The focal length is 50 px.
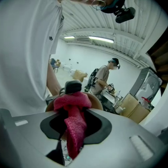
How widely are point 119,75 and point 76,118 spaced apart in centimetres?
338.2

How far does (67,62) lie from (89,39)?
2.804m

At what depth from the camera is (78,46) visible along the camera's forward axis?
11.865ft

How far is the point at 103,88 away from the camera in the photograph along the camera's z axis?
1055 mm

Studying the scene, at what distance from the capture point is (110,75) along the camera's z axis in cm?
288.5

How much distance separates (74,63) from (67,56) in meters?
1.151

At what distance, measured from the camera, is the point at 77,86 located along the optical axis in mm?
83

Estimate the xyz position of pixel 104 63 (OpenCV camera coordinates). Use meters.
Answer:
(1.331, -1.315, 3.013)

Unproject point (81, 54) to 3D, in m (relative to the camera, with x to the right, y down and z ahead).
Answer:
(-0.152, -2.316, 3.605)

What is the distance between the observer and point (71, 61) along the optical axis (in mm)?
4083

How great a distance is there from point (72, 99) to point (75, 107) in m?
0.016

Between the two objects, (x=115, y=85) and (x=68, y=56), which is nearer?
(x=115, y=85)

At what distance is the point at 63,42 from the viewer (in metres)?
3.360

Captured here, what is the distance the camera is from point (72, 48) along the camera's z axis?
3.883m

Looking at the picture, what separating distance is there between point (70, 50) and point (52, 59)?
2073 millimetres

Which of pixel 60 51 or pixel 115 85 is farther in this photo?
pixel 60 51

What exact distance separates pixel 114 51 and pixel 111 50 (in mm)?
197

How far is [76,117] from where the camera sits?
0.074 meters

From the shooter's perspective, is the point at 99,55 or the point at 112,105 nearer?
the point at 112,105

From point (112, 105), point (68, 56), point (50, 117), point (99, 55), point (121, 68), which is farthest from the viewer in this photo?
point (68, 56)

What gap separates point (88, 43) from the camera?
2.954 meters

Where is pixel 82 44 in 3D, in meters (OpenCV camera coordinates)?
(-0.010, -2.943, 3.140)

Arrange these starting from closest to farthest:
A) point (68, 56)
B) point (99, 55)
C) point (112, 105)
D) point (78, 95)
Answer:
point (78, 95) < point (112, 105) < point (99, 55) < point (68, 56)
